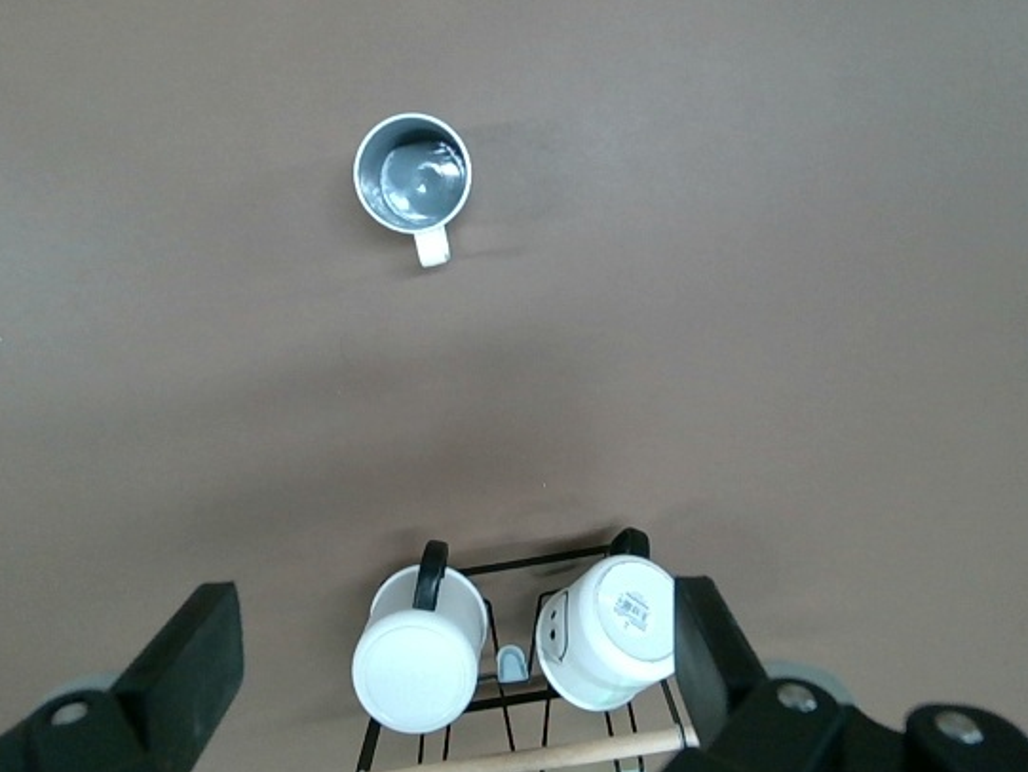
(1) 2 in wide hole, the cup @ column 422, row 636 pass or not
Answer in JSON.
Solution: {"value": false}
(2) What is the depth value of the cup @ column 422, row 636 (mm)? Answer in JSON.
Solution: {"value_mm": 510}
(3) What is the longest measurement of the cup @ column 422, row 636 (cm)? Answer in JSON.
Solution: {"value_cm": 12.0}
